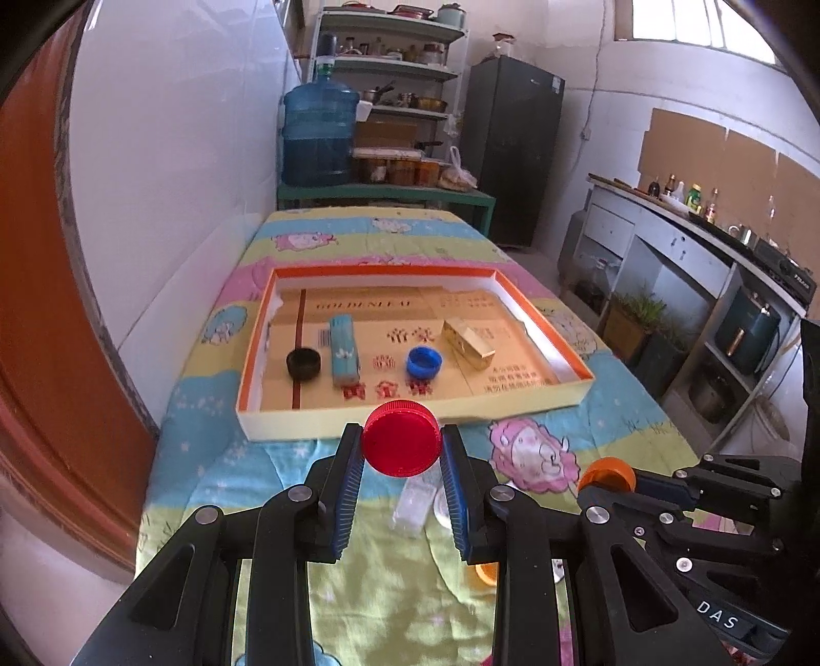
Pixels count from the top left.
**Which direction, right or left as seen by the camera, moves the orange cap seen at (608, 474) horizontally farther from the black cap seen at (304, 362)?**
Right

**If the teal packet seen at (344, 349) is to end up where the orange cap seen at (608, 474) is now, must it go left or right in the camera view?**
Right

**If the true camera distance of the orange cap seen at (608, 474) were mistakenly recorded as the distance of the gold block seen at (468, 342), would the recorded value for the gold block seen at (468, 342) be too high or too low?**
Too low

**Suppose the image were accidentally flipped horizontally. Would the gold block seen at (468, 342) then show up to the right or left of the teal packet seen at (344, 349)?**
Left

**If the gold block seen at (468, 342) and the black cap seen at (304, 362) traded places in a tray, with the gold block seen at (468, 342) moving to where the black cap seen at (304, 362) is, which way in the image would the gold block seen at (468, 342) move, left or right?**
Left

